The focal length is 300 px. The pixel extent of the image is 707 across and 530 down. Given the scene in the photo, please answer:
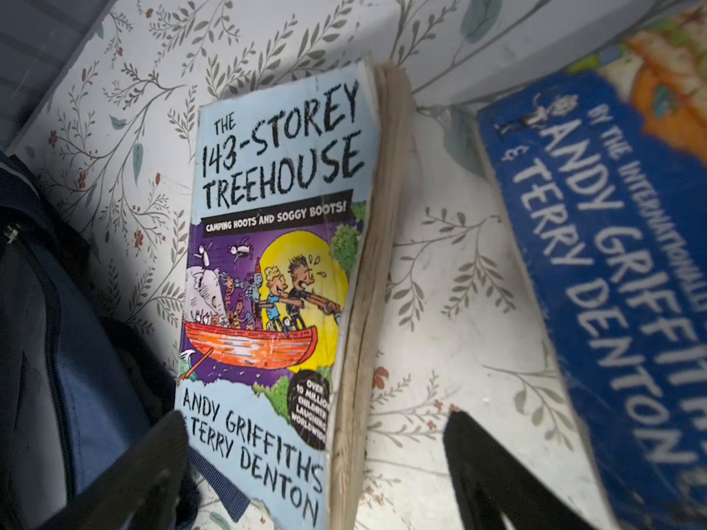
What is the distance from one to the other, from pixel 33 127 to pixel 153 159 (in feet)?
0.732

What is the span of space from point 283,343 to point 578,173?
0.419 feet

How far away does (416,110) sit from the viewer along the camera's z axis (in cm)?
14.4

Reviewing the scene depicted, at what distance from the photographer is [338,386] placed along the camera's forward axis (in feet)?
0.398

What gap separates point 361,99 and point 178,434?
0.401ft

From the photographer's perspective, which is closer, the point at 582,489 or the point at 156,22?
the point at 582,489

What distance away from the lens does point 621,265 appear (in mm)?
97

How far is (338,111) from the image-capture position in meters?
0.121

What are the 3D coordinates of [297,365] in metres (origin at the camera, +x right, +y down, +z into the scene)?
(-0.026, 0.043, 0.135)

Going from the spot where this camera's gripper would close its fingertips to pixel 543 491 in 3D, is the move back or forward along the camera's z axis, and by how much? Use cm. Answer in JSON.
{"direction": "back", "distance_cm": 2.4}

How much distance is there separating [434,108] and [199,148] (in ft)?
0.434

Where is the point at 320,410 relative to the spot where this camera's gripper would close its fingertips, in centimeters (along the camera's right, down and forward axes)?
(-0.6, 0.9, 3.3)

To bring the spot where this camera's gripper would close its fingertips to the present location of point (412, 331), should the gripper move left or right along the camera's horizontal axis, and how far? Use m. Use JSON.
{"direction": "right", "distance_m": 0.037}

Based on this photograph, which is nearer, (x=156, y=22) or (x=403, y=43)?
(x=403, y=43)

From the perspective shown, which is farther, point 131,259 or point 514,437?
point 131,259

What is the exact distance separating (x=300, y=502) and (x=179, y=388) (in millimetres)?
102

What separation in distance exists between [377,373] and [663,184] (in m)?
0.121

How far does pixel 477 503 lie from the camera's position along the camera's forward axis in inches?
3.52

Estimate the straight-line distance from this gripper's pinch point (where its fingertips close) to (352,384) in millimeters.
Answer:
30

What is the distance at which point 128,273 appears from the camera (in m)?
0.233

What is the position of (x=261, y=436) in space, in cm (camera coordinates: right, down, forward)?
(-4.7, 8.1, 14.7)

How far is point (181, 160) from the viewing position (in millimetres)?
206

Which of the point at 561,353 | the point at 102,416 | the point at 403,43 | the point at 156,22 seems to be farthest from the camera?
the point at 156,22

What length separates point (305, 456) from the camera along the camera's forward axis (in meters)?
0.134

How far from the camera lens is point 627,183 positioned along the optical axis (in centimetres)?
9.7

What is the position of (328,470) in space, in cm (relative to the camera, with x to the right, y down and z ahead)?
(-1.1, 7.9, 12.4)

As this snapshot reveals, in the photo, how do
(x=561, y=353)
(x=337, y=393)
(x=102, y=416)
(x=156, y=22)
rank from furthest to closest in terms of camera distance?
(x=156, y=22) → (x=102, y=416) → (x=337, y=393) → (x=561, y=353)
